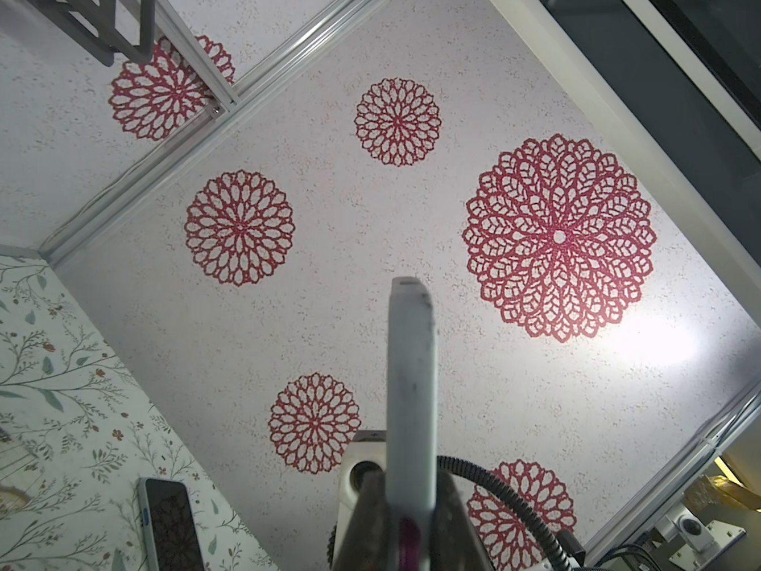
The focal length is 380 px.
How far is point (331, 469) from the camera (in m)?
0.704
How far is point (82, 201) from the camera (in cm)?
67.0
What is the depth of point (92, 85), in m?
0.531
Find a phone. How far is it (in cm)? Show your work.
Pixel: (176, 566)
Edges: (144, 543), (196, 535)
Size in pixels = sqrt((196 - 144)^2 + (543 - 535)^2) = 53 px
True size: about 6.3 cm
Distance = focal length * true size / size in pixels = 380 * 6.3 / 53 = 45.2 cm
